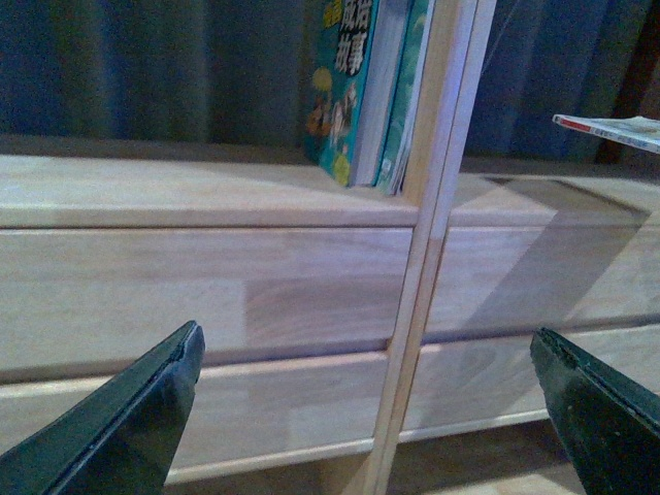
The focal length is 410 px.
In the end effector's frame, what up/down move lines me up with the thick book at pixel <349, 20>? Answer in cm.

Up: 6.7 cm.

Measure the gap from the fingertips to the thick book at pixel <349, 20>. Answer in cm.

Roughly 39.9 cm.

